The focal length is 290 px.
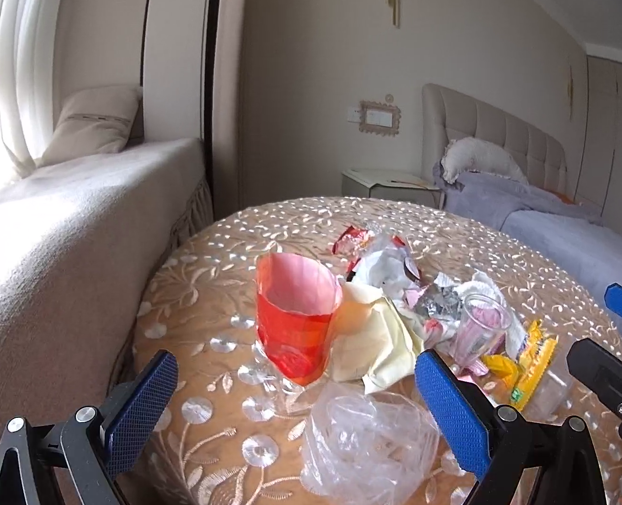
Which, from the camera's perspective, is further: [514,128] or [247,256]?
[514,128]

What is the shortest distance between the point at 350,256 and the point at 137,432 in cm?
37.2

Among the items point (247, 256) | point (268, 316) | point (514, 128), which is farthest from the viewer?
point (514, 128)

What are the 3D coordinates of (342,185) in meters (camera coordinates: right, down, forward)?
(0.190, -0.401, 1.709)

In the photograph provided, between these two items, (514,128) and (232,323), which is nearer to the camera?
(232,323)

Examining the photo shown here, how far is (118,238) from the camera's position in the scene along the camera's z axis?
25.8cm

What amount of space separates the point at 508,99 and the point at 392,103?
44.24 inches

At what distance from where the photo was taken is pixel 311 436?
140 mm

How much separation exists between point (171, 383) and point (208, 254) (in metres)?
0.31

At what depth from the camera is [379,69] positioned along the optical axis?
1435 mm

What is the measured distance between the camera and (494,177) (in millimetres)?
1408

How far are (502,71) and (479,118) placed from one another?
60.0 cm

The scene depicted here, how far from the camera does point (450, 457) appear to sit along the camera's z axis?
15.2 cm

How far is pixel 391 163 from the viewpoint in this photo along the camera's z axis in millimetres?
1724

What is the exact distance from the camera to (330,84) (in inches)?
56.26

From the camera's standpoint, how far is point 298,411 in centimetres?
19.0

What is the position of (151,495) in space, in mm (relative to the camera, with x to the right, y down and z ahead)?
(-97, 149, 110)

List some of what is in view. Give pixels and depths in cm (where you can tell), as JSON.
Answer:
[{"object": "crumpled clear bag", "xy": [369, 450]}, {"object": "orange cup", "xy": [298, 318], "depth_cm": 13.9}, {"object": "round table", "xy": [208, 299], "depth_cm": 30.3}]
